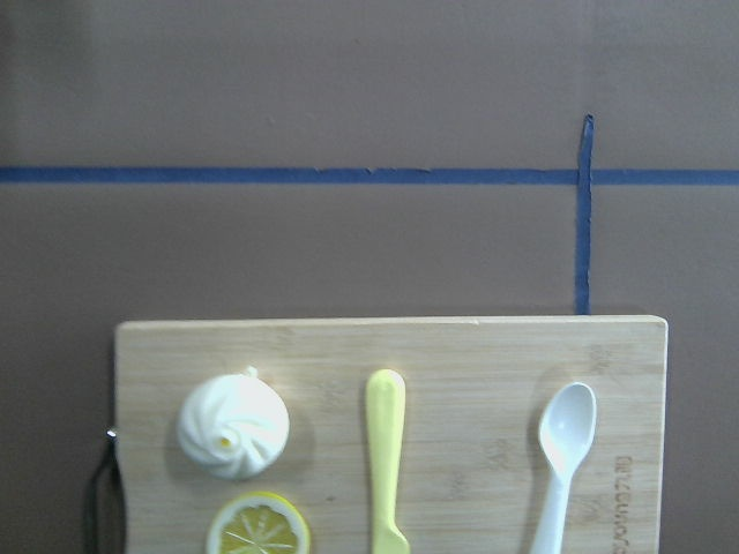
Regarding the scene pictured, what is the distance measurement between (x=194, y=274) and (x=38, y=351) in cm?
10.3

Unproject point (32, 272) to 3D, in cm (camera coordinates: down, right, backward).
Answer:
(-0.4, -20.0, -31.8)

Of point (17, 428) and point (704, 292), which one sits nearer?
point (17, 428)

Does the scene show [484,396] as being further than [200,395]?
Yes

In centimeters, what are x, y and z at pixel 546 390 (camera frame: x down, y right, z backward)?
(6.7, 10.7, -32.5)

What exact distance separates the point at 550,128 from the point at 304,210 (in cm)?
16.1

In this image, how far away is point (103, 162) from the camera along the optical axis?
0.318m

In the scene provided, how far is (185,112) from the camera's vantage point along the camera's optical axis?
31.9 centimetres

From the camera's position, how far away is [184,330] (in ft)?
1.019

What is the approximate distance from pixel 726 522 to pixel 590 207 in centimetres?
22.9

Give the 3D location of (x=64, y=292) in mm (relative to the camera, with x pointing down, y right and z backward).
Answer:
(7, -182, -320)

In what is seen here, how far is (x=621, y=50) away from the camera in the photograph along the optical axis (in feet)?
1.095

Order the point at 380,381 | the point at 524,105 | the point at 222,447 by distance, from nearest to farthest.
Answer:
the point at 222,447 < the point at 380,381 < the point at 524,105

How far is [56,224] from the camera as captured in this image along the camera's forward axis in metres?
0.318

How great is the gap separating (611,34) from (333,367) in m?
0.268

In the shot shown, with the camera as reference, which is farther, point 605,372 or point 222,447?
point 605,372

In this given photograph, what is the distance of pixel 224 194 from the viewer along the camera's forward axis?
323 mm

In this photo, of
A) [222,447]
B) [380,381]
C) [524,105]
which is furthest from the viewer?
[524,105]

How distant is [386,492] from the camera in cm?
31.6

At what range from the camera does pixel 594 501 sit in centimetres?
33.1

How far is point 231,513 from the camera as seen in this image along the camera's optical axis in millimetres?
312

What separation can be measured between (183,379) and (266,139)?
5.90 inches

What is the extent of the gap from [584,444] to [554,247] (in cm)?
12.1
